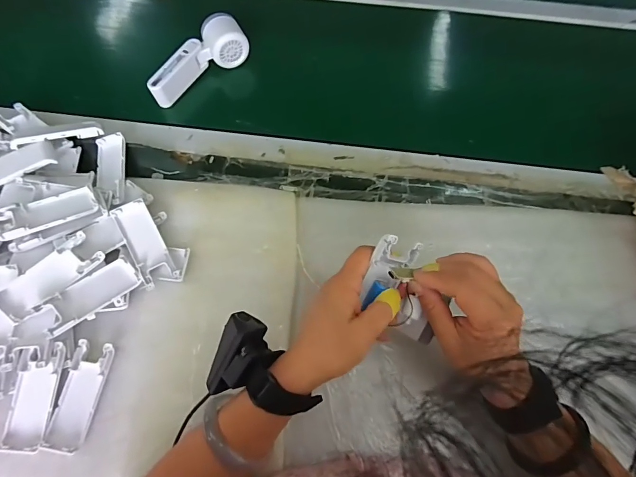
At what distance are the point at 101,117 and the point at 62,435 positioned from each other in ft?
1.336

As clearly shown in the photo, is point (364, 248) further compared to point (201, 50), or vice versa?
point (201, 50)

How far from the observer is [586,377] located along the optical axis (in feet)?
1.354

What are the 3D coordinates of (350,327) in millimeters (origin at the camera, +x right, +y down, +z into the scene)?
(26, 71, 300)

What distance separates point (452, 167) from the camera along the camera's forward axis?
51.6cm

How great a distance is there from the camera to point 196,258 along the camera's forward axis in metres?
0.449

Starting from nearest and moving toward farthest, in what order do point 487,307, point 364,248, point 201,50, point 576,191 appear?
point 487,307 → point 364,248 → point 576,191 → point 201,50

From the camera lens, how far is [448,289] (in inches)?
11.77

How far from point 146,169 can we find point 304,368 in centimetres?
35.5

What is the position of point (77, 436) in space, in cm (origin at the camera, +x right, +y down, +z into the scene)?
(-23.9, 19.7, 37.5)

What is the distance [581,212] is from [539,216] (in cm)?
5.2

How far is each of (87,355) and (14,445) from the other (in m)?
0.098

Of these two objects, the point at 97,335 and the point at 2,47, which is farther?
the point at 2,47

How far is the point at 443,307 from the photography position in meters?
0.317

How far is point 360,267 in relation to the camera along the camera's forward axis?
12.80 inches

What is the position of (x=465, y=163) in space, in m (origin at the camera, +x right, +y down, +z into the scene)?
(0.200, -0.102, 0.512)

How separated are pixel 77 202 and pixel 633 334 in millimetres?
653

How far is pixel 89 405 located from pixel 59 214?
21.2 centimetres

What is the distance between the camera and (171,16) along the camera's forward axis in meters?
0.673

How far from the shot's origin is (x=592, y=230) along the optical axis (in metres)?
0.464

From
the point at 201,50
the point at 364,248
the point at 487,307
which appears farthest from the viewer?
the point at 201,50

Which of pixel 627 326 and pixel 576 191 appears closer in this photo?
pixel 627 326

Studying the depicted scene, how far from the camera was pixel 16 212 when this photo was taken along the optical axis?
0.423 metres
